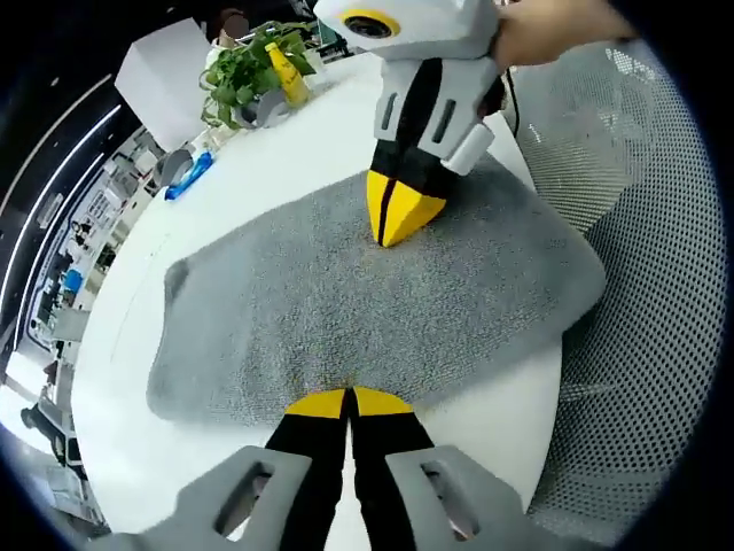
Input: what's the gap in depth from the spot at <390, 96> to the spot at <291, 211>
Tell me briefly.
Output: The spot at <291, 211> is farther by 102 millimeters.
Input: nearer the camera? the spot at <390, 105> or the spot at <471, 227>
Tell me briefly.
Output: The spot at <390, 105> is the nearer one.
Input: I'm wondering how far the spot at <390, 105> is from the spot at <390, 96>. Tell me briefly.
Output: Close to 6 millimeters.
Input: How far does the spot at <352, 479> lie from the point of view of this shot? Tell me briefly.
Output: Depth: 95 millimeters.
